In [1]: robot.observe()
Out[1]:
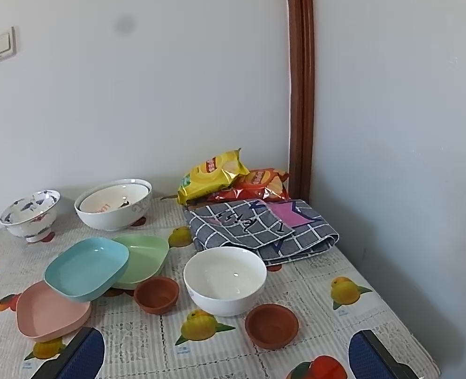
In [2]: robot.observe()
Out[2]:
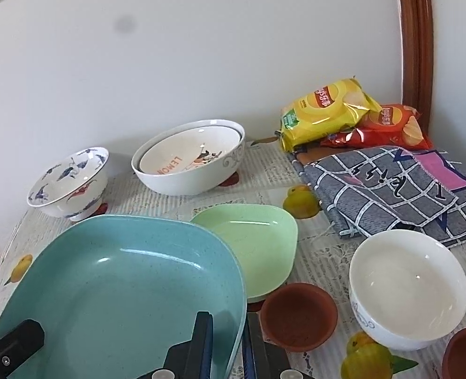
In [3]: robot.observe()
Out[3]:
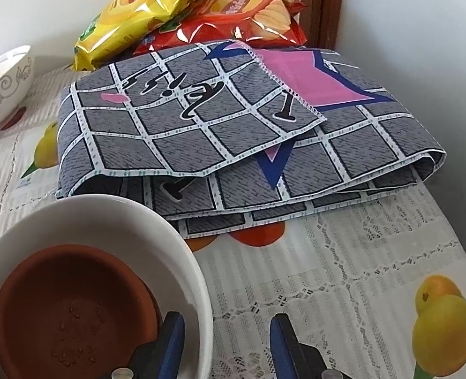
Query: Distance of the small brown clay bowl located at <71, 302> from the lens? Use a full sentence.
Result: Judging by eye, the small brown clay bowl located at <71, 302> is 10.7 centimetres from the camera.
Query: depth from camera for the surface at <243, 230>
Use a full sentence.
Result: From the viewpoint of this photo, the surface at <243, 230> is 17.3 centimetres away.
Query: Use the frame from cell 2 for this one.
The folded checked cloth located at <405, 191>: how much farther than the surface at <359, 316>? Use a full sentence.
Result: The distance from the camera to the folded checked cloth located at <405, 191> exceeds that to the surface at <359, 316> by 14.0 centimetres.
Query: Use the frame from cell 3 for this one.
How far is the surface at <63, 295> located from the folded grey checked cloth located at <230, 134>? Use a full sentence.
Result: The real-world distance between the surface at <63, 295> and the folded grey checked cloth located at <230, 134> is approximately 13.8 centimetres.
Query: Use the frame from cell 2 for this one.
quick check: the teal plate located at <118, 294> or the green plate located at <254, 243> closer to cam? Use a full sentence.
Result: The nearer to the camera, of the teal plate located at <118, 294> and the green plate located at <254, 243>, is the teal plate.
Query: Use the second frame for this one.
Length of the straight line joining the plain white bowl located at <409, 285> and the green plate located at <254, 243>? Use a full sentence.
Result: The distance of the plain white bowl located at <409, 285> from the green plate located at <254, 243> is about 19.3 centimetres.
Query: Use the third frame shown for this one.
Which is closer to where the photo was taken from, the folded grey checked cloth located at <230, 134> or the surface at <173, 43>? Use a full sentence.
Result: Of the folded grey checked cloth located at <230, 134> and the surface at <173, 43>, the camera is closer to the folded grey checked cloth located at <230, 134>.
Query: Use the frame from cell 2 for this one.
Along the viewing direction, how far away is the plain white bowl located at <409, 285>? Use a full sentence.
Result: The image puts the plain white bowl located at <409, 285> at a depth of 24.1 centimetres.
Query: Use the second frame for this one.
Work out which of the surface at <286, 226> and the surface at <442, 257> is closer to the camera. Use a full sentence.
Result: Between the surface at <442, 257> and the surface at <286, 226>, the nearer to the camera turns out to be the surface at <442, 257>.
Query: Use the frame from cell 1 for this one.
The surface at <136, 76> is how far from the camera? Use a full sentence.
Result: Relative to the camera, the surface at <136, 76> sits at a depth of 68.3 centimetres.
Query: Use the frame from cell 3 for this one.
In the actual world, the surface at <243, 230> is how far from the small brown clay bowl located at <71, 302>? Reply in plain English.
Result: Straight-line distance, the surface at <243, 230> to the small brown clay bowl located at <71, 302>: 10.6 centimetres.
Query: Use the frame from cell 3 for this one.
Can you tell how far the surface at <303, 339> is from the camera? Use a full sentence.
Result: From where the picture was taken, the surface at <303, 339> is about 13.1 centimetres away.
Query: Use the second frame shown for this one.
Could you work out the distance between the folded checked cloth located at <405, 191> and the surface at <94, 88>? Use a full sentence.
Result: The folded checked cloth located at <405, 191> and the surface at <94, 88> are 56.6 centimetres apart.
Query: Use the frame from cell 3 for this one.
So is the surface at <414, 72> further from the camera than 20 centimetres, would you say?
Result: yes
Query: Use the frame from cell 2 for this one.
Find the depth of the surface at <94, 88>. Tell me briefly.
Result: The surface at <94, 88> is at a depth of 50.5 centimetres.
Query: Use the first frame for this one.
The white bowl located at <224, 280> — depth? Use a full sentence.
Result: Along the camera's viewing axis, the white bowl located at <224, 280> is 44.0 centimetres out.
